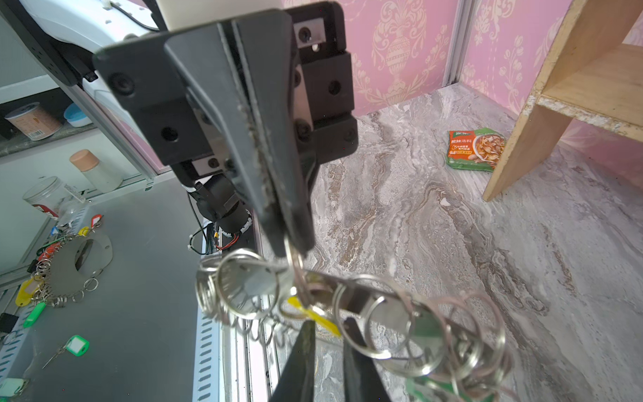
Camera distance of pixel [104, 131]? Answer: Somewhere near 62.2 cm.
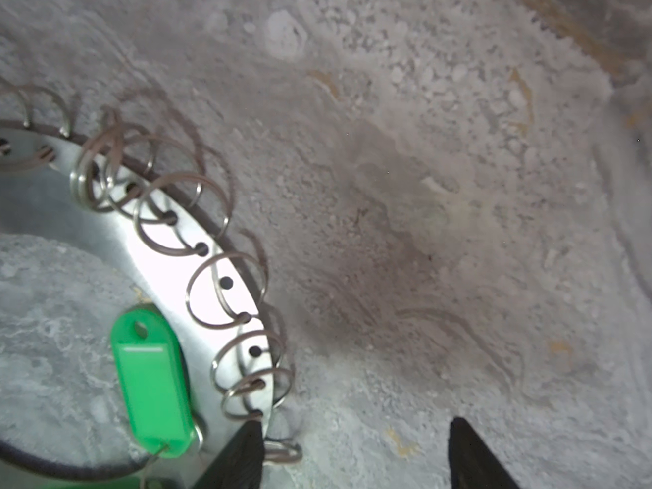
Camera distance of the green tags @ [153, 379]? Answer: Somewhere near 11.1 cm.
